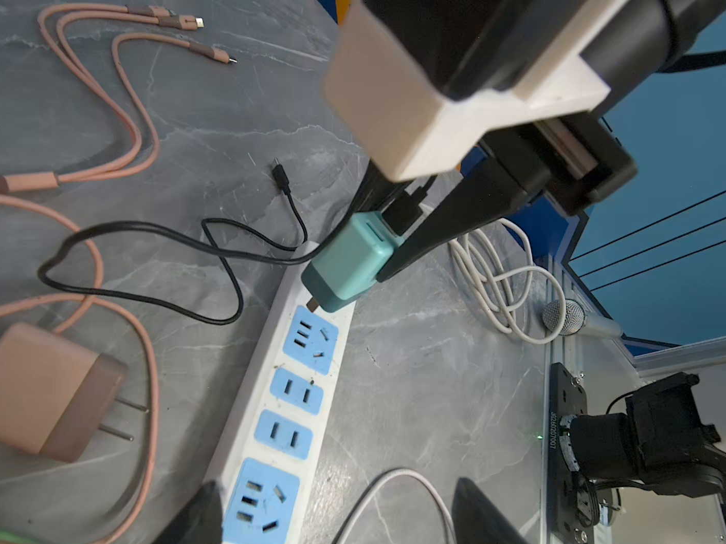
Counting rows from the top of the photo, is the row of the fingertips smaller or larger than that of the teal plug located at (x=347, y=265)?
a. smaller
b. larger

b

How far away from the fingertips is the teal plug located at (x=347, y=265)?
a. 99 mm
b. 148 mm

a

